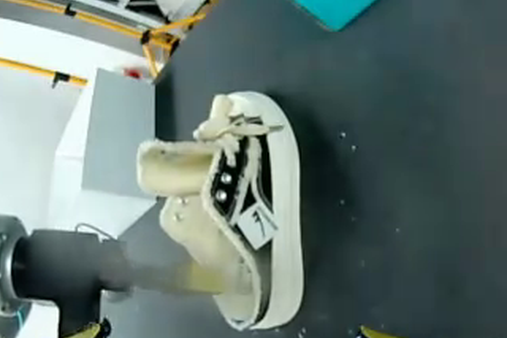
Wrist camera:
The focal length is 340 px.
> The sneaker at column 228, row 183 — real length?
around 20.0 cm
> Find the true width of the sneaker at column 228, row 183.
around 12.6 cm
